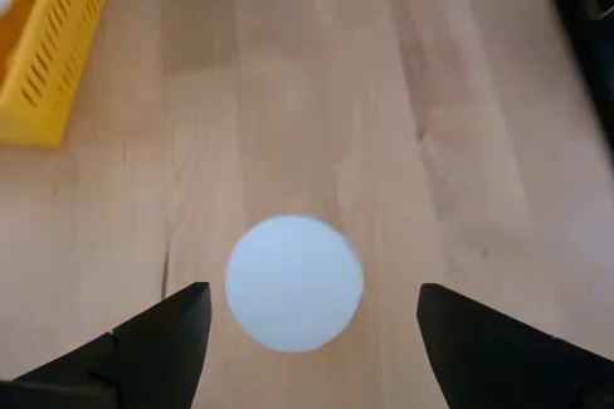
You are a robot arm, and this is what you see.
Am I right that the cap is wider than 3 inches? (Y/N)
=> N
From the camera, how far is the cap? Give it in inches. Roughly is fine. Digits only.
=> 5
